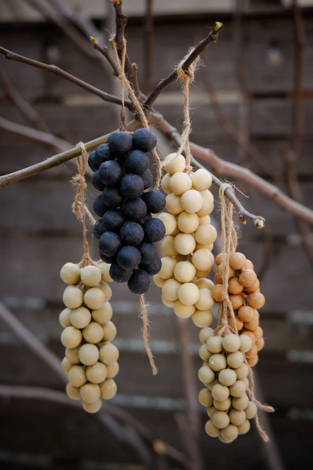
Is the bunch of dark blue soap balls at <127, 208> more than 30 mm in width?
yes
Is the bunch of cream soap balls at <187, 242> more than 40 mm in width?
yes
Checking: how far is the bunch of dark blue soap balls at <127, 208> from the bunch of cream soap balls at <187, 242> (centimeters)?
8.9 cm
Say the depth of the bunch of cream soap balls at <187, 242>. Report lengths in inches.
21.4 in
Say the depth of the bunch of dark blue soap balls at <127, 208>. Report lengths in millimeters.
482 mm
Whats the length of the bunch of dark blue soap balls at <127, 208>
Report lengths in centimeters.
14.6 cm
